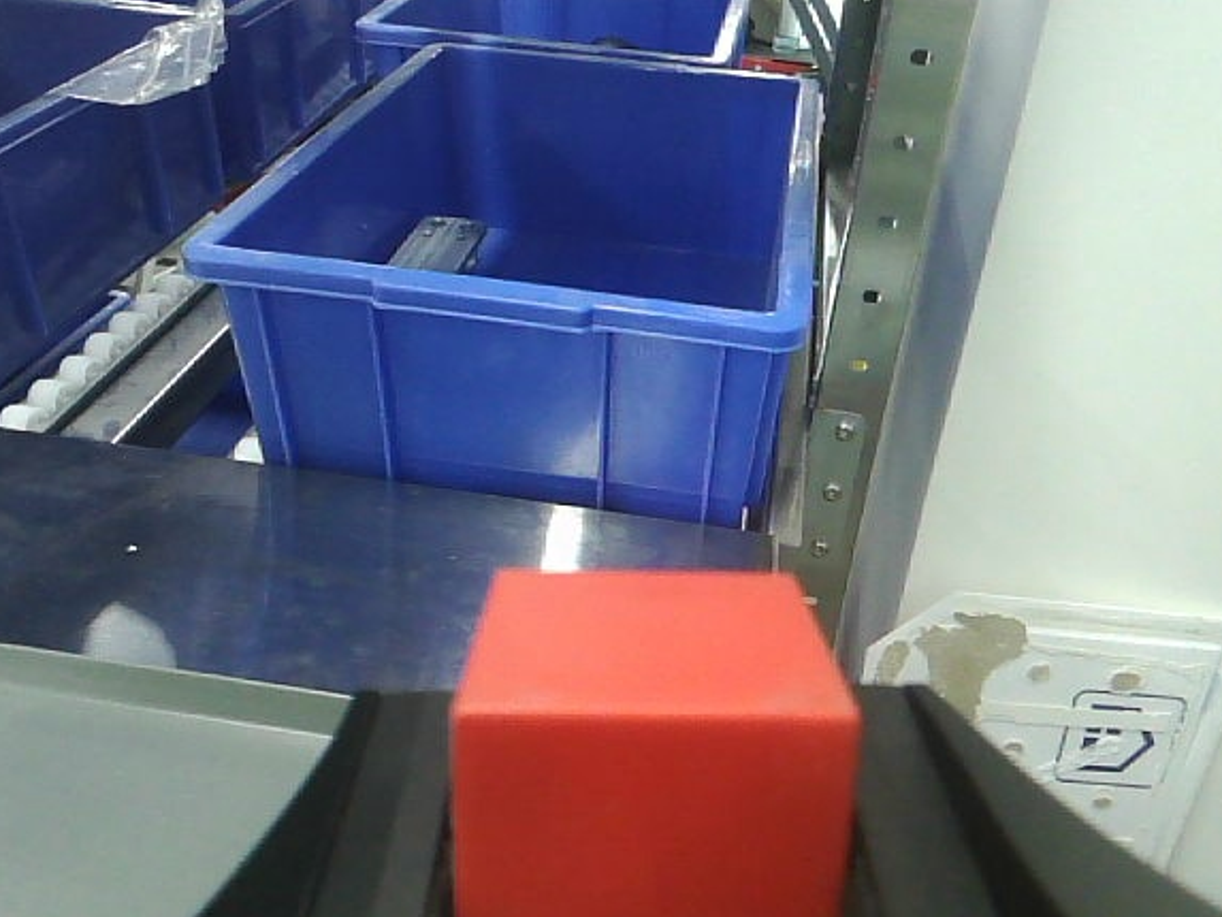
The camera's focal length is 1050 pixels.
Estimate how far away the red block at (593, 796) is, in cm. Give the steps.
Physical size ~ 3.2 cm
Opposite edges: (453, 796), (849, 796)
Size in pixels = 849 - 453 = 396 px
Depth = focal length * physical size / size in pixels = 1050 * 3.2 / 396 = 8.5 cm
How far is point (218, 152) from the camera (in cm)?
96.3
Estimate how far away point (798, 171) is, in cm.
74.8
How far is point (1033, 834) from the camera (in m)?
0.08
